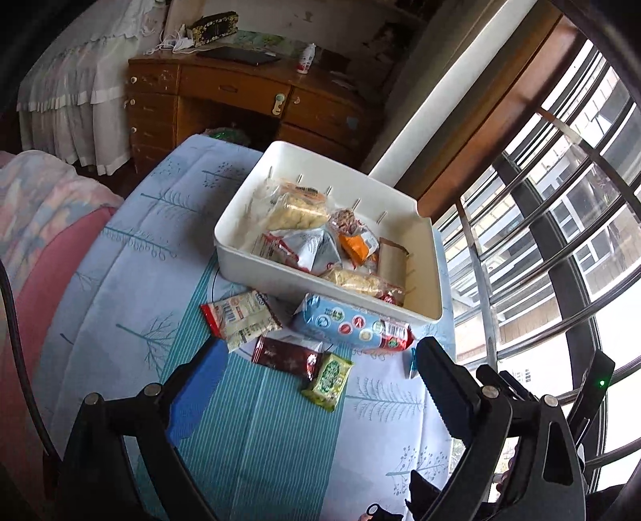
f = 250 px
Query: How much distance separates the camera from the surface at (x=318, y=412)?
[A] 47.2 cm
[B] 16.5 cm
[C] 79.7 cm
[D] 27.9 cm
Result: D
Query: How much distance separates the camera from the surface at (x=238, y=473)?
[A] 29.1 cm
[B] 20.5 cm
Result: B
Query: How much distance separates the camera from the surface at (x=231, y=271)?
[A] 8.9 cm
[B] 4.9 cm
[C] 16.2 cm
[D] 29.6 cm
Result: D
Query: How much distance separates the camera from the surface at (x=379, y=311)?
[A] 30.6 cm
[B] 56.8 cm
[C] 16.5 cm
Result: A
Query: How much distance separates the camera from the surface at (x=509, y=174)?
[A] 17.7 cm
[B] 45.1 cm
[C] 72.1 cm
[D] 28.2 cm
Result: B
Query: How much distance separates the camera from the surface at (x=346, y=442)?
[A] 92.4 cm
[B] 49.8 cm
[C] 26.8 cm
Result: C
